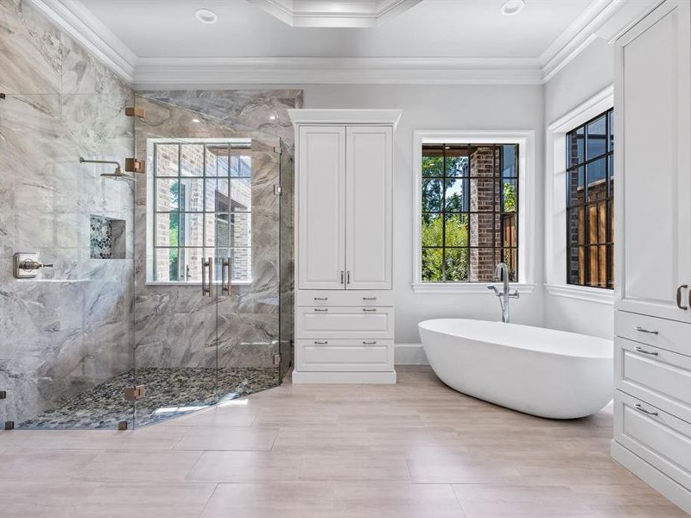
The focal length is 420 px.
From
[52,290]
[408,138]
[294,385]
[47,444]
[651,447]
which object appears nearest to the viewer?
[651,447]

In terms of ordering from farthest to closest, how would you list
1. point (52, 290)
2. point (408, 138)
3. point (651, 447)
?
1. point (408, 138)
2. point (52, 290)
3. point (651, 447)

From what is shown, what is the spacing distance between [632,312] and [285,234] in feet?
8.39

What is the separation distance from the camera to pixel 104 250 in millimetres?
2969

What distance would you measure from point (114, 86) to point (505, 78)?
367cm

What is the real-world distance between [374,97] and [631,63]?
2.40 meters

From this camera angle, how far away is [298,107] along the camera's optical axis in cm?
401

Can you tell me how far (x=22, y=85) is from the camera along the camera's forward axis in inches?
107

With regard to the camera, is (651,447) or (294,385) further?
(294,385)

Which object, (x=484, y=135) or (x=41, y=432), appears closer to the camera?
(x=41, y=432)

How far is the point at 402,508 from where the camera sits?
1.74m

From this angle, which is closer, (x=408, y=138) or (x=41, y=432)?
(x=41, y=432)

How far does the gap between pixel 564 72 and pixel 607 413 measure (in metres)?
2.85

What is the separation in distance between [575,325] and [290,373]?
2.52 meters

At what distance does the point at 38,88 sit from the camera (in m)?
2.89

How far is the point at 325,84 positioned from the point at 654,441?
12.1 ft

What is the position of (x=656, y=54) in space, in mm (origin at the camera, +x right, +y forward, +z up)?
(1381, 1867, 906)

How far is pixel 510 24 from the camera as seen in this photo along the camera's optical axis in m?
3.41

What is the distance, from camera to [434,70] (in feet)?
13.2

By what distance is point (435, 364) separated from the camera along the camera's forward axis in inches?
132

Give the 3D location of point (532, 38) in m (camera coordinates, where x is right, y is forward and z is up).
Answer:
(1.62, 3.63, 1.91)

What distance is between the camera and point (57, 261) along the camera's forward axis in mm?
2764

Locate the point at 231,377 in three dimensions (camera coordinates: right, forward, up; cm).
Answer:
(-84, 310, -88)
